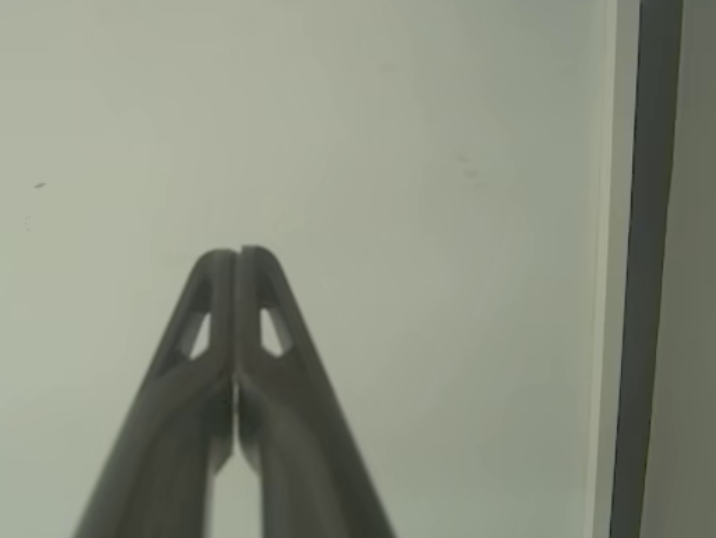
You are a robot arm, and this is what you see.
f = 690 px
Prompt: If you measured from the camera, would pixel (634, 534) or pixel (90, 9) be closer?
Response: Pixel (90, 9)

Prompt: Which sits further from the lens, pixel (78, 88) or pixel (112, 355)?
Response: Pixel (112, 355)

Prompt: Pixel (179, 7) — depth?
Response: 538 millimetres

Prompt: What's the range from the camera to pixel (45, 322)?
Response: 594 millimetres

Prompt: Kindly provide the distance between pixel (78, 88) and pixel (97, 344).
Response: 235 millimetres

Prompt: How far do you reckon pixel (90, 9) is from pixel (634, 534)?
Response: 792 millimetres

